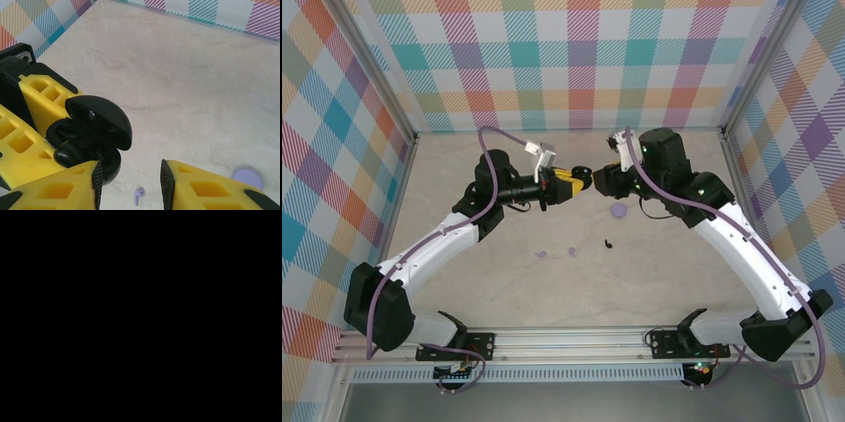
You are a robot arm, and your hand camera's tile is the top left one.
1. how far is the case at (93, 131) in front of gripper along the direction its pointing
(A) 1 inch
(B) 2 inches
A
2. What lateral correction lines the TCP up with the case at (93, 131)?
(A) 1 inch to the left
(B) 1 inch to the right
A
